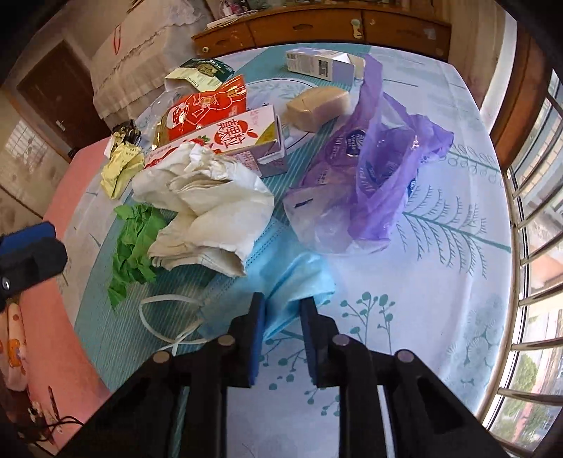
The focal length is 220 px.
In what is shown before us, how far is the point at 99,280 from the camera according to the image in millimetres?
186

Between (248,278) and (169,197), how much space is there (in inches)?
2.63

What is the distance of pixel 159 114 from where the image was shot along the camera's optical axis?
0.877 ft

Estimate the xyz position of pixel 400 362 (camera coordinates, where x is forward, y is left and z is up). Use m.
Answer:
(0.058, -0.043, -0.047)

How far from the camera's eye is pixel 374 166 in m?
0.107

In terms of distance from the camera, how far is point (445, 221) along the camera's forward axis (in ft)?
0.406

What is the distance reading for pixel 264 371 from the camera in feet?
0.370

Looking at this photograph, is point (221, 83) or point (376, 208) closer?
point (376, 208)

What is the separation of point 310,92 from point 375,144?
119 millimetres

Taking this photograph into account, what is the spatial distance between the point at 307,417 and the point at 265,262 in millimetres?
104

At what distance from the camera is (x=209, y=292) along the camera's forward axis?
0.137 metres

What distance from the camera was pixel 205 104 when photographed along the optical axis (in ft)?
0.709

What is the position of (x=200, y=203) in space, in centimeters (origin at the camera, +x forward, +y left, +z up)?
(10.8, 4.3, 1.4)

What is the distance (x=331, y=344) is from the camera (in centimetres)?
7.3

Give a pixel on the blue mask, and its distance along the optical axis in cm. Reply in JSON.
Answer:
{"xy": [292, 278], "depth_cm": 11.7}

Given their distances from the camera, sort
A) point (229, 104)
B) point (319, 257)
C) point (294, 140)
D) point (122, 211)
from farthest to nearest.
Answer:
point (229, 104) > point (294, 140) > point (122, 211) > point (319, 257)

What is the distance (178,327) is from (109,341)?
109 millimetres

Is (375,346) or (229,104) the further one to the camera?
(229,104)
